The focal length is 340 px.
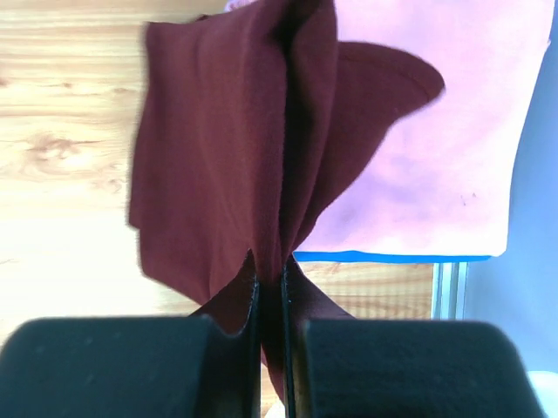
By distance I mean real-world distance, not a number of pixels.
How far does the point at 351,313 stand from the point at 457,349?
0.352 meters

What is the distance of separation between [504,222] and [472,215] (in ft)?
0.099

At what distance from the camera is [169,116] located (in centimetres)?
27.5

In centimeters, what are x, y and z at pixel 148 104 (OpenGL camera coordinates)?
(-10.6, 8.7, -28.1)

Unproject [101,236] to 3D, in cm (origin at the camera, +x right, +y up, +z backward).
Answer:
(-16.6, -2.8, -32.1)

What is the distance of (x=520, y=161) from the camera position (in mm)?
321

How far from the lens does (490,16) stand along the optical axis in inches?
10.23

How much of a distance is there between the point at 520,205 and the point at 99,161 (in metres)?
0.402

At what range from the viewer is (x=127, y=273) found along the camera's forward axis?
1.085ft

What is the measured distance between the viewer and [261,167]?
0.427ft

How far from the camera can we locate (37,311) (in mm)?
330

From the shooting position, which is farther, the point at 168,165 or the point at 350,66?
the point at 168,165

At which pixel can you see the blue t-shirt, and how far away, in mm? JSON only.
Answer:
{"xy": [392, 257], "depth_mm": 299}

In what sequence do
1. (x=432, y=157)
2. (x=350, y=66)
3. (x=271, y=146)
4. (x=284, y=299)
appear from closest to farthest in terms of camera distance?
(x=284, y=299) → (x=271, y=146) → (x=350, y=66) → (x=432, y=157)

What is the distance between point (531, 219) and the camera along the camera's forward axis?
31.4 centimetres

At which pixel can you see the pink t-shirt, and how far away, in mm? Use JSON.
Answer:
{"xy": [436, 174], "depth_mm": 281}

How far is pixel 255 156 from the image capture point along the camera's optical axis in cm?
13.1

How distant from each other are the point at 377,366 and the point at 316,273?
1.064ft

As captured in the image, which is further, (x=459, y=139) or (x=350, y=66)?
(x=459, y=139)
